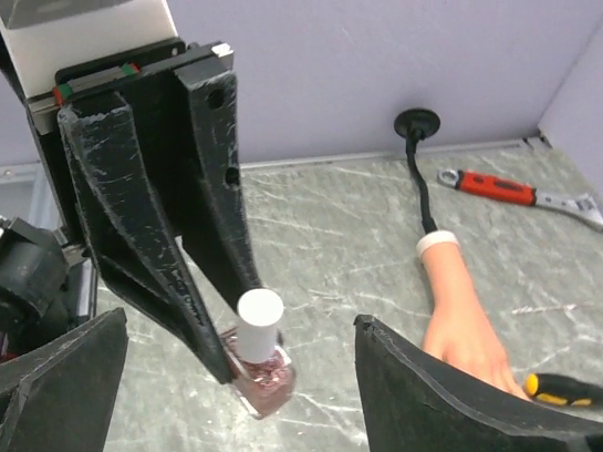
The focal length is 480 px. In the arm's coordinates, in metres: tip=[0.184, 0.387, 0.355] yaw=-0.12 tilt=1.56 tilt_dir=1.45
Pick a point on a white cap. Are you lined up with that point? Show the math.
White cap: pixel (259, 304)
Going straight down, the gripper lands: below the picture
Offset right in the picture ~ 0.006 m
Offset up in the picture ~ 0.019 m
Picture right, in the arm's axes = (cos(yaw), sin(yaw)) = (cos(-0.12), sin(-0.12)) = (0.993, -0.120)
Picture up, in the arm's axes = (-sin(yaw), cos(yaw)) = (0.120, 0.993)
Move = offset right * picture right + offset up * picture up = 0.006 * (0.993, -0.120) + 0.019 * (0.120, 0.993) = (0.008, 0.018) m
Goal = tip + move = (0.184, 0.387) + (0.008, 0.018) = (0.192, 0.405) m
Distance to move = sqrt(0.008**2 + 0.018**2) = 0.01970 m
Lined up (within 0.02 m)? 0.01970 < 0.02, so yes
